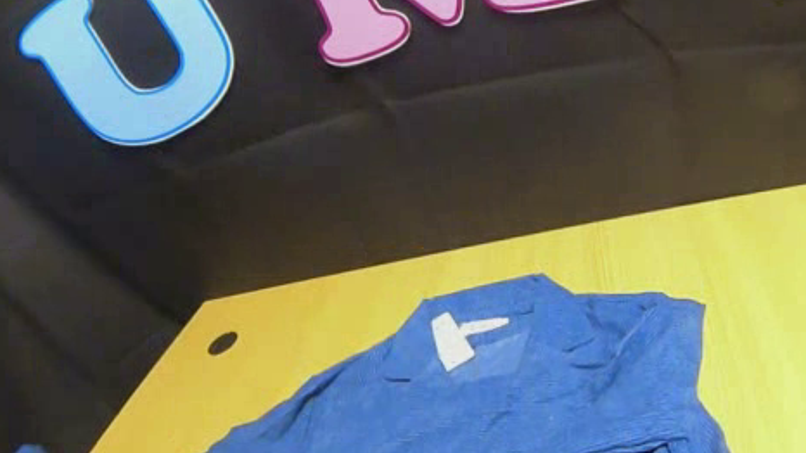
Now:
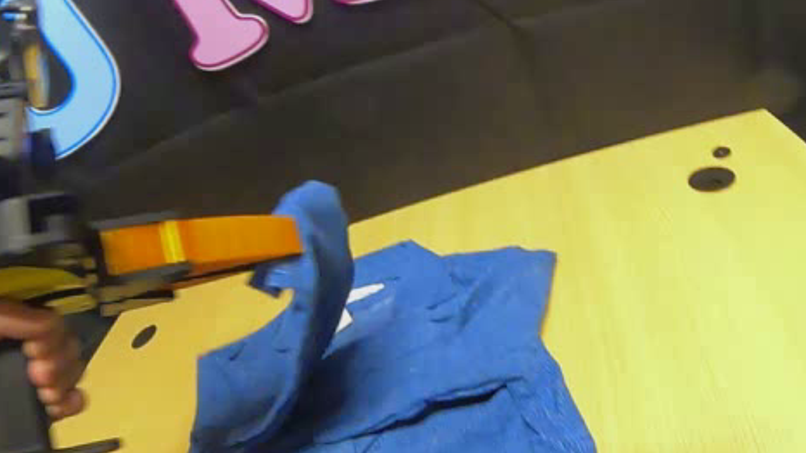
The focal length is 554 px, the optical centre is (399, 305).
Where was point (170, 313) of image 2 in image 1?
[254, 321]
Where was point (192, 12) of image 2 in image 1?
[328, 1]
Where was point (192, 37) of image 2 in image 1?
[324, 27]
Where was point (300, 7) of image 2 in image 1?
[450, 9]
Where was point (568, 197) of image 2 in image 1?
[707, 245]
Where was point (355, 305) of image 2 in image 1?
[477, 338]
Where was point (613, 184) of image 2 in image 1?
[753, 235]
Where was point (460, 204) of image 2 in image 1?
[591, 240]
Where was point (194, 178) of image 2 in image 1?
[301, 180]
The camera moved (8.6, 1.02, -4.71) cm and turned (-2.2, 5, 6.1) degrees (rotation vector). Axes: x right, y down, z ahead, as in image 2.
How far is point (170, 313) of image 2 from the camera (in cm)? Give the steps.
Match in image 1: (254, 321)
Lens distortion: too large to triangulate
Estimated depth ≈ 87.1 cm
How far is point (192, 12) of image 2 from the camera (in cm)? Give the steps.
Match in image 1: (328, 1)
Lens distortion: too large to triangulate
Estimated depth ≈ 55.1 cm
